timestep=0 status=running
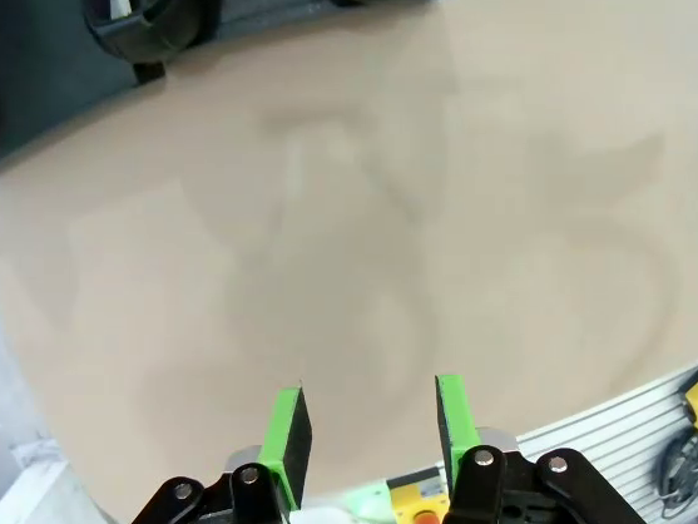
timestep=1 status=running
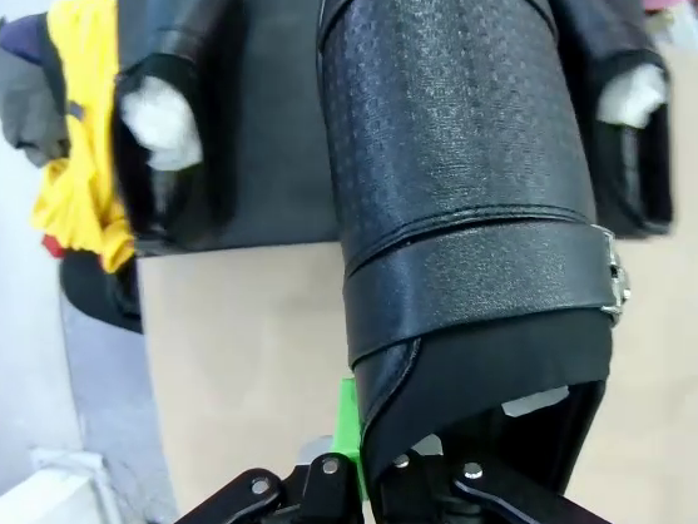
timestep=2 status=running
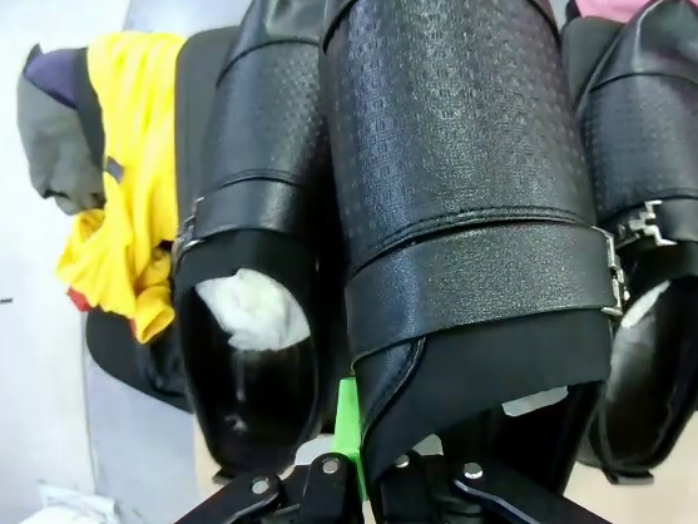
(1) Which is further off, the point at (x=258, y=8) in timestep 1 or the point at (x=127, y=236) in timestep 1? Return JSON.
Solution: {"value": "point at (x=127, y=236) in timestep 1"}
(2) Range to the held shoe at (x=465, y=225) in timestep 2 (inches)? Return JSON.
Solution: {"value_in": 3.8}
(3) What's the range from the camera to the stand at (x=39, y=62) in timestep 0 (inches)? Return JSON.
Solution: {"value_in": 9.7}
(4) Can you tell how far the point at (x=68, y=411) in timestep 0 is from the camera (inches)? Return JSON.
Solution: {"value_in": 15.1}
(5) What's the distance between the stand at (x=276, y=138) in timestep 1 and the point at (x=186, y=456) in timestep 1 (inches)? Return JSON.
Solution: {"value_in": 13.2}
